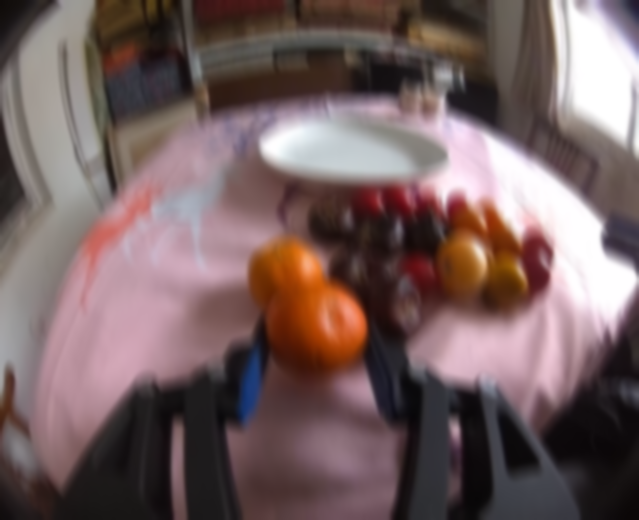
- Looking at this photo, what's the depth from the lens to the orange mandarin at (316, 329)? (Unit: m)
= 0.10
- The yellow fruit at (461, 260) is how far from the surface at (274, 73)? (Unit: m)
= 1.34
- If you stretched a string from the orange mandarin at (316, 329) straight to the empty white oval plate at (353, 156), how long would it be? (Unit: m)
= 0.29
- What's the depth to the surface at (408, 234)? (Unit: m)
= 0.18
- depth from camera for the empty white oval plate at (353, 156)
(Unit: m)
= 0.32
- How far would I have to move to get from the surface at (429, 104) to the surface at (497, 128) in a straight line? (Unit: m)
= 1.28
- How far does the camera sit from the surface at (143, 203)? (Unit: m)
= 0.27
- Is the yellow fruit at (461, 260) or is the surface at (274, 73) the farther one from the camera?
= surface at (274, 73)
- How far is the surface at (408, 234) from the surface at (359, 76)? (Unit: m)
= 1.32
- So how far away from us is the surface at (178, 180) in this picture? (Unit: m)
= 0.31
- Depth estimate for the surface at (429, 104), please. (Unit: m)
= 0.51
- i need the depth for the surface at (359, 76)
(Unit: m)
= 1.04
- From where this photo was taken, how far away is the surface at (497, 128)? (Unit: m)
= 1.16
